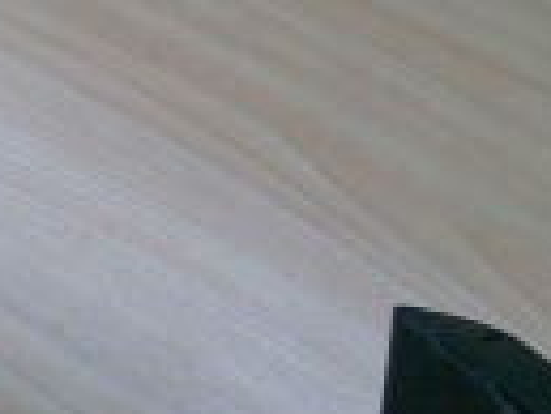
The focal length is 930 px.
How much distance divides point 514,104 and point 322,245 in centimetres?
8.9

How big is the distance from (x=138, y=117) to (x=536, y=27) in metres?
0.145

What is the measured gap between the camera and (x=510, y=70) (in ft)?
1.118

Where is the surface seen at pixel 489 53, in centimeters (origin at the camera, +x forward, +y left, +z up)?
(34.2, -6.8, 5.0)

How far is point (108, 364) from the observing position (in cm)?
24.9

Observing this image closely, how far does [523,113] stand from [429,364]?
0.249 m

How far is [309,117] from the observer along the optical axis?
30.9cm

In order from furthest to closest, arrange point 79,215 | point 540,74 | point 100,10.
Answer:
point 540,74, point 100,10, point 79,215

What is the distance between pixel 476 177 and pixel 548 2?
0.271ft

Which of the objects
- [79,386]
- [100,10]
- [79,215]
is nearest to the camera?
[79,386]

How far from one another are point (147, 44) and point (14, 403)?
0.128m

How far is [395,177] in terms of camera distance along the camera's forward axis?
1.004ft

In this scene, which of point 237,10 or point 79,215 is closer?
point 79,215

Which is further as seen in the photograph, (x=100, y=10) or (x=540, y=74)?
(x=540, y=74)

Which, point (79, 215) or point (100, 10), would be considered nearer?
point (79, 215)

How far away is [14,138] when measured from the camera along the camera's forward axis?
276 millimetres

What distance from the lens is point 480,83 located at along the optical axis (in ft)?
1.098

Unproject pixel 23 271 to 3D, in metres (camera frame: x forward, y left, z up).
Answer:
(0.255, 0.070, -0.018)

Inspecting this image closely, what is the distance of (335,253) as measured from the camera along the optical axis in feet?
0.940

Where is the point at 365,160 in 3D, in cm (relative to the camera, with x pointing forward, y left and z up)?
(30.7, -2.6, 1.4)

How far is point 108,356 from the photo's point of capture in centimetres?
25.0

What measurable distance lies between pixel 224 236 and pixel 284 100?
0.055 metres

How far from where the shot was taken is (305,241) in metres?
0.286
